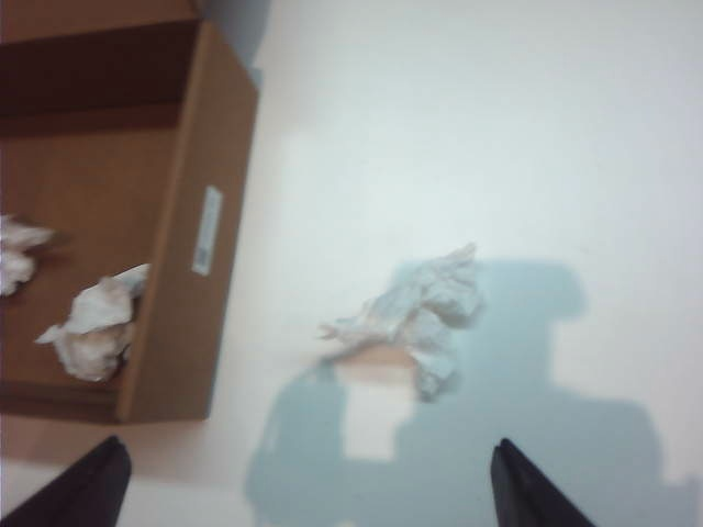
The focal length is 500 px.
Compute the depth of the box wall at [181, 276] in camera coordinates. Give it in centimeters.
21.9
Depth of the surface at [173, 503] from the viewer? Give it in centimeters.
24.2
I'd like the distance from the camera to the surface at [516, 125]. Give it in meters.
0.245
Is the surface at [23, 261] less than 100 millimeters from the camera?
No
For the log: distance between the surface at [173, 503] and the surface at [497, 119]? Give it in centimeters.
24.5
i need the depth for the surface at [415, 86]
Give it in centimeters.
26.5
